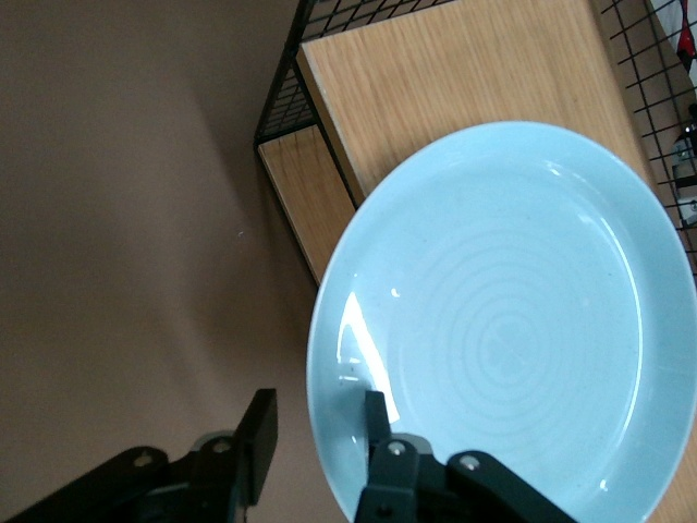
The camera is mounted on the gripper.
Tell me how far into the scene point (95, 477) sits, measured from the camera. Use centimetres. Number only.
10.3
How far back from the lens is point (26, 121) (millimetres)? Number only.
264
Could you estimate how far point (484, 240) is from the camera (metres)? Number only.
0.176
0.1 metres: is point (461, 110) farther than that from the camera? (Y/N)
Y
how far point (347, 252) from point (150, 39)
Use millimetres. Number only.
248
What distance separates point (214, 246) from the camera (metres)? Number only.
0.298
